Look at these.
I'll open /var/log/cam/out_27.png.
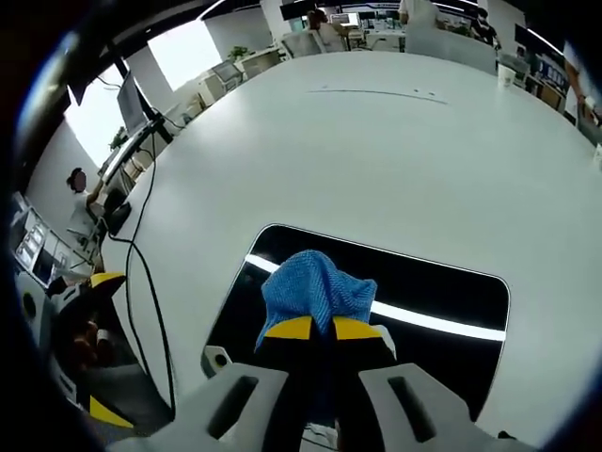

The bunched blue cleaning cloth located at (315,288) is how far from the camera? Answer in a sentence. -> By my estimate, the bunched blue cleaning cloth located at (315,288) is 10.9cm from the camera.
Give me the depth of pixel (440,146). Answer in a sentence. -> Along the camera's viewing axis, pixel (440,146) is 19.9cm out.
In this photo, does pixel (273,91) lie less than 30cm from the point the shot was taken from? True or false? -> false
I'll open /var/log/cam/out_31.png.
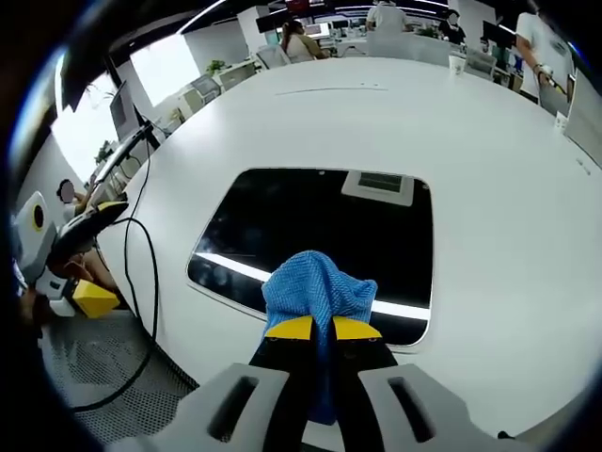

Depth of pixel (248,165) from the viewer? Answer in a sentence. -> Pixel (248,165) is at a depth of 27.1cm.
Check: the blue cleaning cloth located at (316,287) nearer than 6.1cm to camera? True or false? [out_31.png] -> false
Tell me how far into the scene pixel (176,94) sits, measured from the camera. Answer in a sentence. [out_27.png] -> Pixel (176,94) appears at a camera distance of 269.5cm.
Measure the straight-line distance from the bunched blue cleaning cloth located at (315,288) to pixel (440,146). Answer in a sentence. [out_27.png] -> The 3D distance between the bunched blue cleaning cloth located at (315,288) and pixel (440,146) comes to 23.5cm.
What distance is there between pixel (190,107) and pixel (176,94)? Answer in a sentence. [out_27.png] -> The direct distance between pixel (190,107) and pixel (176,94) works out to 49.1cm.
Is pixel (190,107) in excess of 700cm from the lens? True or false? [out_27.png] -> false
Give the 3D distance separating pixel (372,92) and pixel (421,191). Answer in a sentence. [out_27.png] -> The 3D distance between pixel (372,92) and pixel (421,191) comes to 29.6cm.
